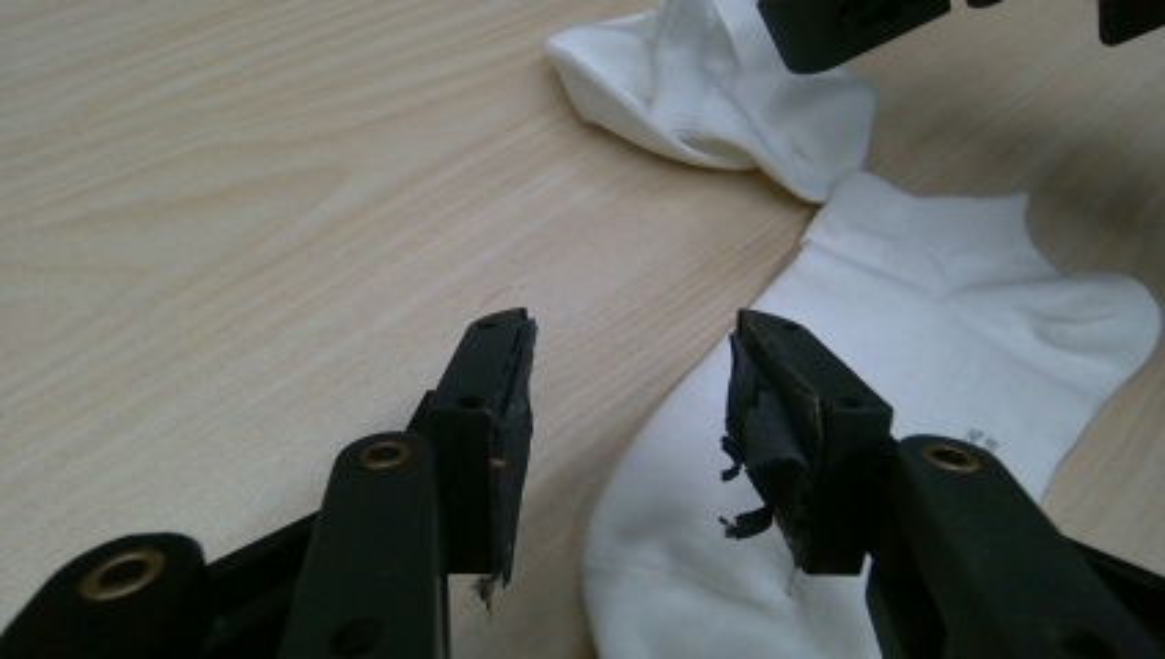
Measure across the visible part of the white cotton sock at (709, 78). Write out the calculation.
Physical size ≈ 10.7 cm
Opposite edges: (559, 33), (869, 127)
Apparent size = √((869 - 559)² + (127 - 33)²) = 324 px
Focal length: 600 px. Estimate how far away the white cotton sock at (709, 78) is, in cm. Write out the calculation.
Distance = focal length · physical size / apparent size = 600 · 10.7 / 324 = 19.8 cm
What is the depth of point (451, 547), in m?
0.075
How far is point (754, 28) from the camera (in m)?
0.211
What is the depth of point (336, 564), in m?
0.054
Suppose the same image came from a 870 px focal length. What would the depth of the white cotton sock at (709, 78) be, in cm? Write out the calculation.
Distance = focal length · physical size / apparent size = 870 · 10.7 / 324 = 28.7 cm
